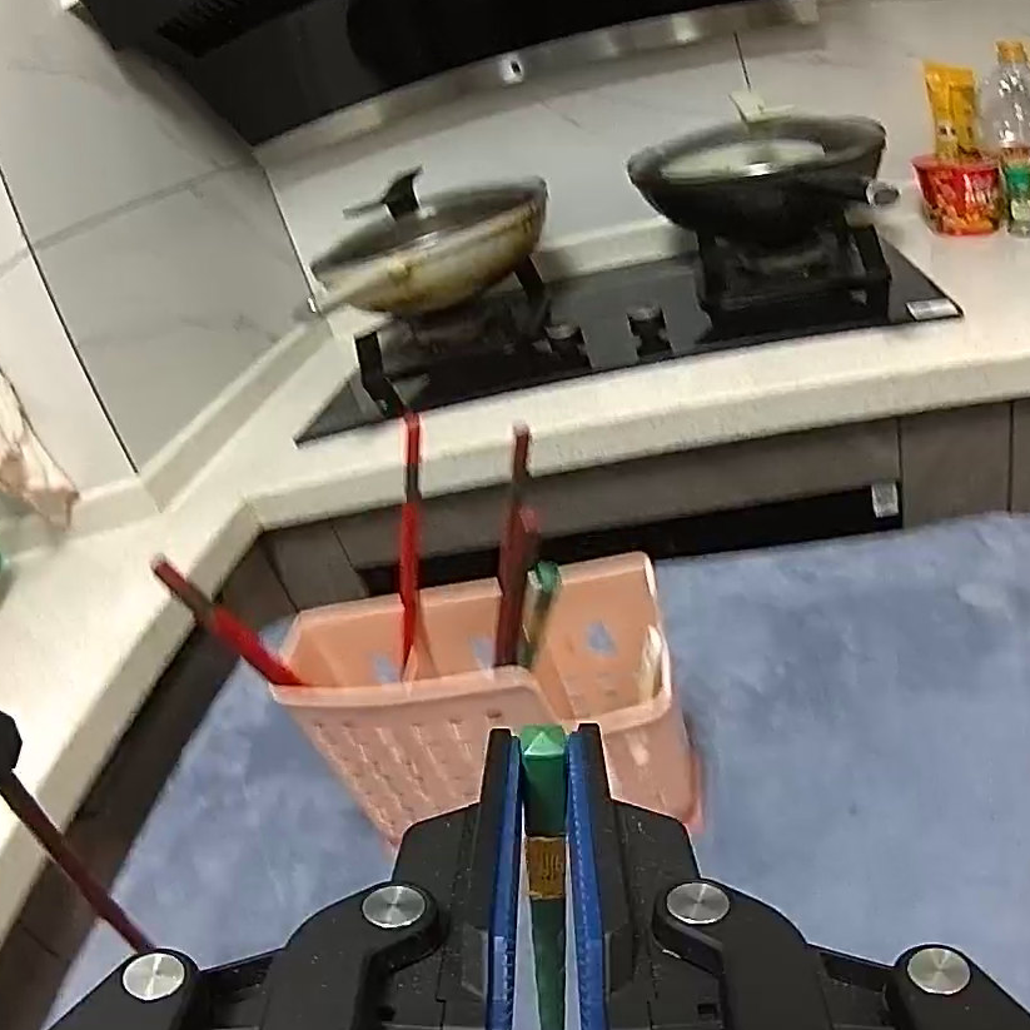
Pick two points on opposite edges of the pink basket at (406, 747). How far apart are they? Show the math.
Physical size: about 17.7 cm
Edges: (320, 749), (673, 689)
Size in the image = sqrt((673 - 320)^2 + (749 - 689)^2) = 358 px
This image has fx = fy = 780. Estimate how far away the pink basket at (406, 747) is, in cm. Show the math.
Distance = focal length * physical size / size in the image = 780 * 17.7 / 358 = 38.6 cm
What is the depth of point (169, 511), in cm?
84.2
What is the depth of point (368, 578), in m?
0.86
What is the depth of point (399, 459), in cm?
75.7
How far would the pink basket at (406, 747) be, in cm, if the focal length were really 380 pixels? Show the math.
Distance = focal length * physical size / size in the image = 380 * 17.7 / 358 = 18.8 cm
